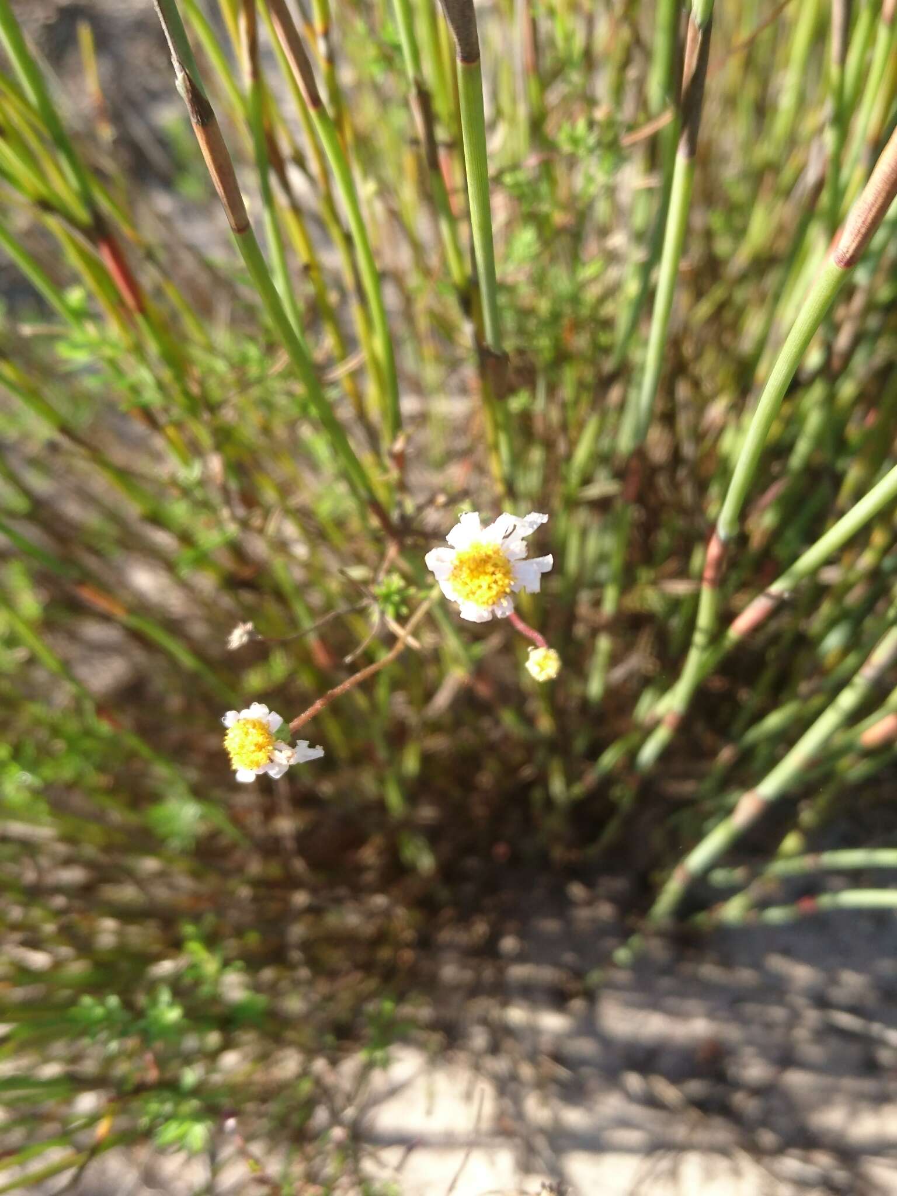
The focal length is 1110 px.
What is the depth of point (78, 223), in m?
0.185
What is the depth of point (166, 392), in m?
0.206
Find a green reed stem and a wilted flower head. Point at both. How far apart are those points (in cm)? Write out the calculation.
Green reed stem: pixel (480, 194), depth ≈ 14.1 cm
Wilted flower head: pixel (488, 565), depth ≈ 15.2 cm
Offset in the image plane ≈ 4.7 cm
Depth offset = 15.2 − 14.1 = 1.1 cm
Straight-line distance = √(offset in the image plane² + depth offset²) = √(4.7² + 1.1²) = 4.8 cm
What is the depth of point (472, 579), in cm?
15.2
